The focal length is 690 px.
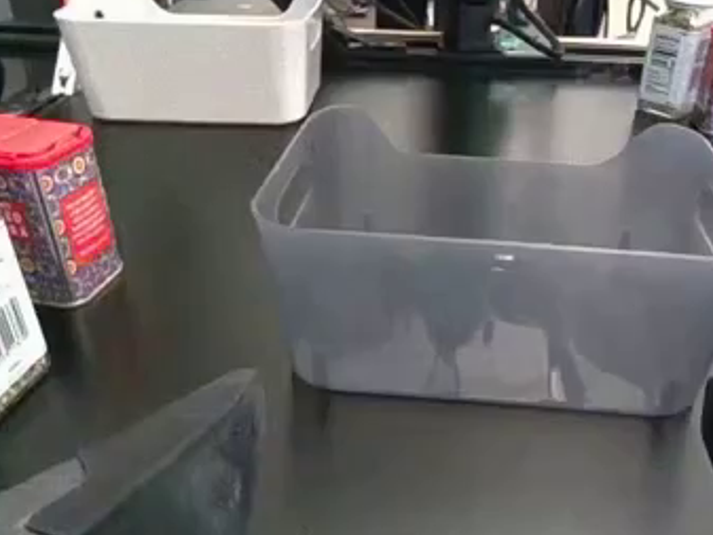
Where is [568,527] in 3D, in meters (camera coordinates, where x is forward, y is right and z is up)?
(0.246, 0.079, -0.097)

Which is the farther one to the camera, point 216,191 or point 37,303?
point 216,191

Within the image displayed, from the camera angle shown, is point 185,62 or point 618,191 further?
point 185,62

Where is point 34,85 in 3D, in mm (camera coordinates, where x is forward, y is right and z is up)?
(756, -333, 190)

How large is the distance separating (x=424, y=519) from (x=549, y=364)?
3.25 inches

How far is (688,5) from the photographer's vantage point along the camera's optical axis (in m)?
0.55

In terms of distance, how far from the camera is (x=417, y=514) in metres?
0.25

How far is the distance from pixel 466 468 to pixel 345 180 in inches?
7.07

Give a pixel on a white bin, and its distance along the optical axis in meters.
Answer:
[193,56], 0.579 meters

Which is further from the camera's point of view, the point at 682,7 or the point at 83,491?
the point at 682,7

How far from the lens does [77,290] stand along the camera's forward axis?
1.203 feet

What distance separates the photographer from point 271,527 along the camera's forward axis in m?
0.25

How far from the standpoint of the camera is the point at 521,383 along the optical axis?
0.958 feet

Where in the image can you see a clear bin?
[510,267]

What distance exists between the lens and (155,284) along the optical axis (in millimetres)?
385

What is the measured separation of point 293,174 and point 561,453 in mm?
170

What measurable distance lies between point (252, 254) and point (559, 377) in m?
0.20

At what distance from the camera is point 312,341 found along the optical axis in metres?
0.30

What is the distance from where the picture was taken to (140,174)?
0.52 meters
